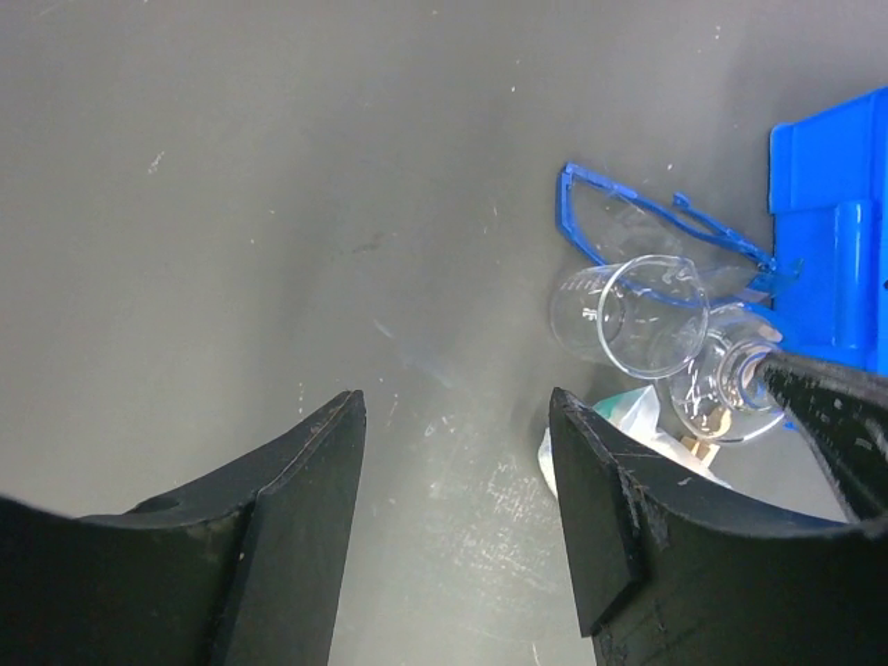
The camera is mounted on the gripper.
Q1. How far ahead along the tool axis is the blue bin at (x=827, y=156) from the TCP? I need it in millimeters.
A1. Approximately 186 millimeters

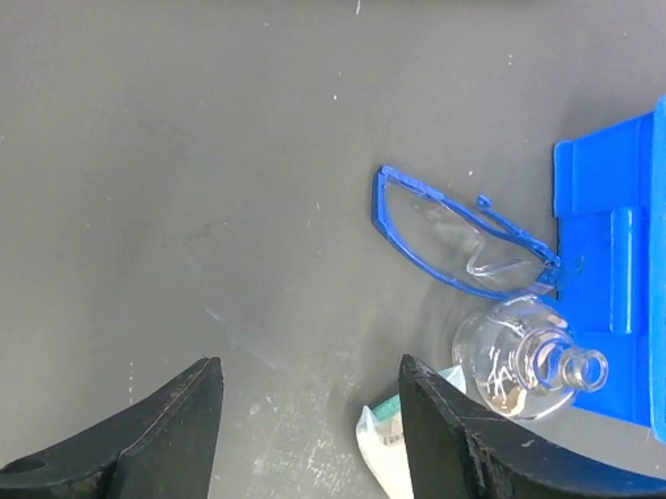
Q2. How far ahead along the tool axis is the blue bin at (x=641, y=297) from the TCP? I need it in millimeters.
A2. Approximately 113 millimeters

